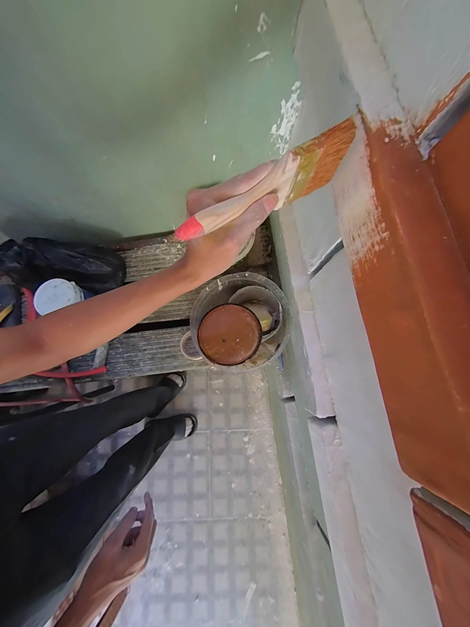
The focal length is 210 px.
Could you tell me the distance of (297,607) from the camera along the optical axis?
91.1cm

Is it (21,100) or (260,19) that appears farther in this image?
(21,100)

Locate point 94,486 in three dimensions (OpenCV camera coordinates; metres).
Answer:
(-0.377, 0.465, 0.566)

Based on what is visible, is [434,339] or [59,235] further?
[59,235]

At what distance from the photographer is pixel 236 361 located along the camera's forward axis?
0.482 metres

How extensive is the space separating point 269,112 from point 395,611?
82.5 cm

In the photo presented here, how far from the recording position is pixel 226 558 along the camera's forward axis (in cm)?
96.7

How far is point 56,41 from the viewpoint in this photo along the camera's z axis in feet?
0.983

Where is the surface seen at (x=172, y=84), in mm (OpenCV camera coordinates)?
(-102, -374, 345)

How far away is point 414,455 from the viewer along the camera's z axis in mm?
184

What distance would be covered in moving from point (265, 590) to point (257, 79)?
1725 millimetres

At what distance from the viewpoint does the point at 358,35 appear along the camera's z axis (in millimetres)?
217

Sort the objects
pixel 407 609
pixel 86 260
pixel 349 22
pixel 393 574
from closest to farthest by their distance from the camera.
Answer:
pixel 349 22 → pixel 407 609 → pixel 393 574 → pixel 86 260

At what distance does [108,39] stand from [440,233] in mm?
507

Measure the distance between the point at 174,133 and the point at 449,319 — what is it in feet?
1.725

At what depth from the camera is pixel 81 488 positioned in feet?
1.835

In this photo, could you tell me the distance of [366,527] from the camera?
1.061 ft

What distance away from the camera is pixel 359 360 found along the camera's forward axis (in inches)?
12.30

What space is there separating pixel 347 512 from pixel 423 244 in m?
0.438

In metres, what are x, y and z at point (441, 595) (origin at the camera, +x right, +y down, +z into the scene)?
(0.165, 0.224, 0.168)

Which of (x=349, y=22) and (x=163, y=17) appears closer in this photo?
(x=349, y=22)

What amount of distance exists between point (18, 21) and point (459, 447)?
25.66 inches

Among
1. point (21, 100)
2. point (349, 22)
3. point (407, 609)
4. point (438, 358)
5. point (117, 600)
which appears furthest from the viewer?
point (117, 600)
